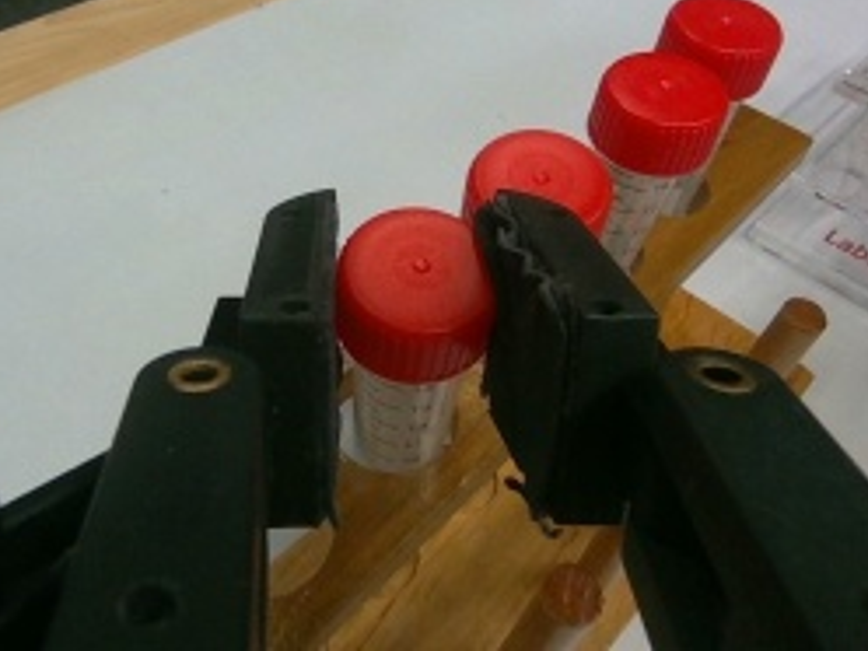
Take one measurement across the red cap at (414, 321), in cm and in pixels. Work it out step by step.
Actual span ≈ 2.0 cm
Opposite edges: (414, 208), (414, 383)
Apparent span = 383 - 208 = 175 px
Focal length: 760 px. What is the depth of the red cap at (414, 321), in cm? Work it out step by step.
Distance = focal length * actual span / apparent span = 760 * 2.0 / 175 = 8.7 cm
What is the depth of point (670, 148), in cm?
12.2
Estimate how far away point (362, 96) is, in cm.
34.3
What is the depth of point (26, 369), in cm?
24.1
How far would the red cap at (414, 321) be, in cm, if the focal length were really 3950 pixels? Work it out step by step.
Distance = focal length * actual span / apparent span = 3950 * 2.0 / 175 = 45.1 cm
